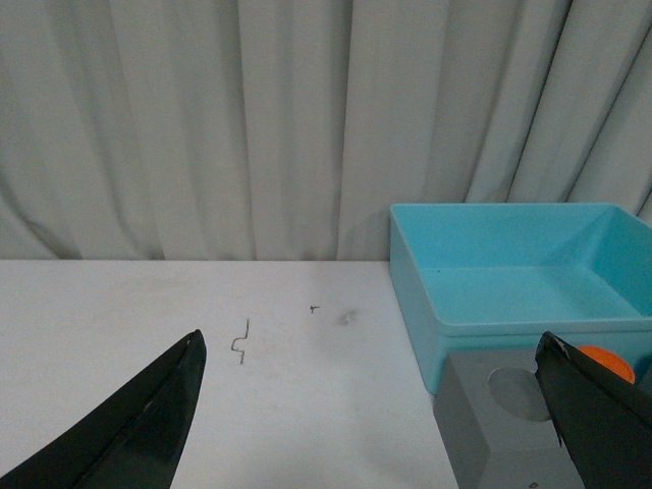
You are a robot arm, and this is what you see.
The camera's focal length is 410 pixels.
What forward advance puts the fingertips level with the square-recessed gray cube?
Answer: Close to 9.7 cm.
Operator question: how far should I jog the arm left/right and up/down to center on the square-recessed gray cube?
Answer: Translate 10.9 cm to the right and 17.7 cm down.
